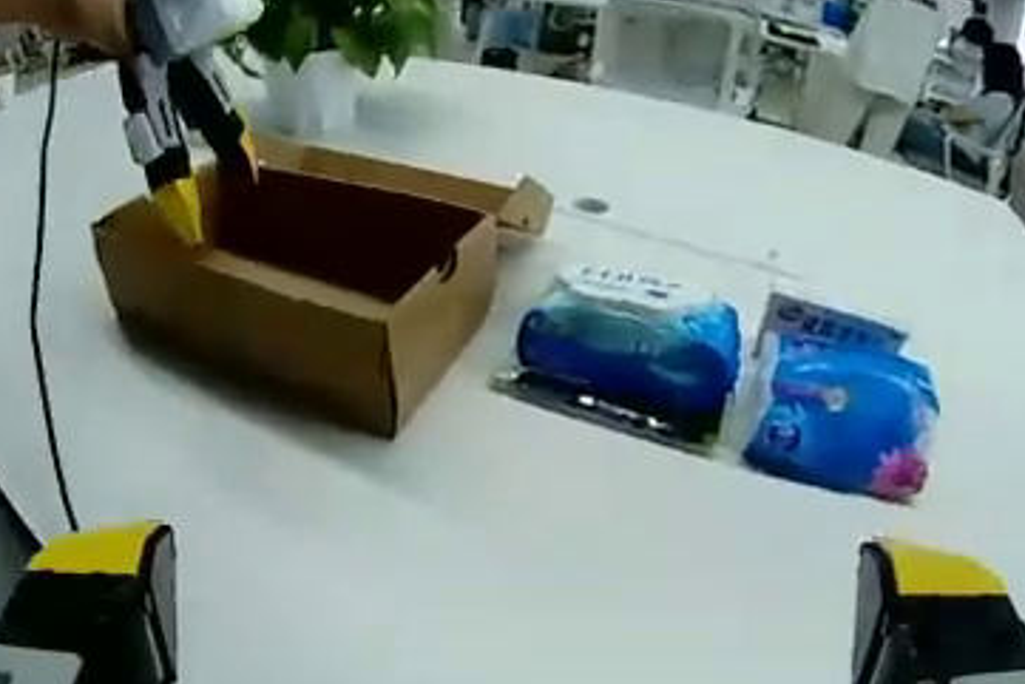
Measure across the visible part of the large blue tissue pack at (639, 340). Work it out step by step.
Actual size ≈ 13.7 cm
Edges: (532, 307), (735, 370)
Size in pixels = sqrt((735 - 532)^2 + (370 - 307)^2) = 213 px
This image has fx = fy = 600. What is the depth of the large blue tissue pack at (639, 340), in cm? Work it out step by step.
Depth = focal length * actual size / size in pixels = 600 * 13.7 / 213 = 38.6 cm
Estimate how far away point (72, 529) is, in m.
0.25
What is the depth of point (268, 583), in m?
0.26
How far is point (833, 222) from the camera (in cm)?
69.3
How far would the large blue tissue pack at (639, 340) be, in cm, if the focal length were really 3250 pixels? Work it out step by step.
Depth = focal length * actual size / size in pixels = 3250 * 13.7 / 213 = 209.0 cm
